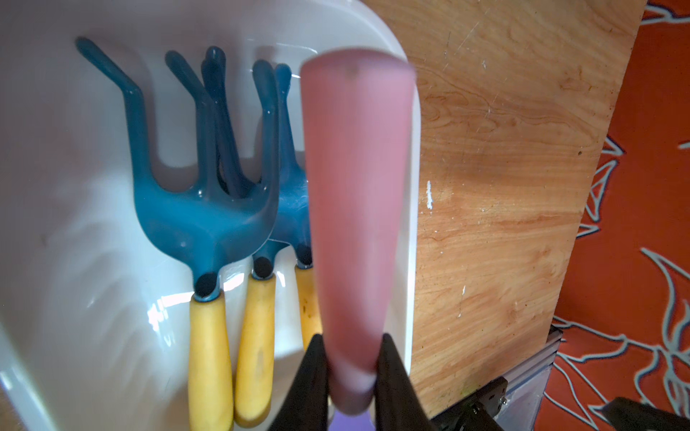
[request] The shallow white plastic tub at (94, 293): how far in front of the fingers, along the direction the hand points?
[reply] 0.034m or so.
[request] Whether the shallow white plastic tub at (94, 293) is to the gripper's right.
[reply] Nope
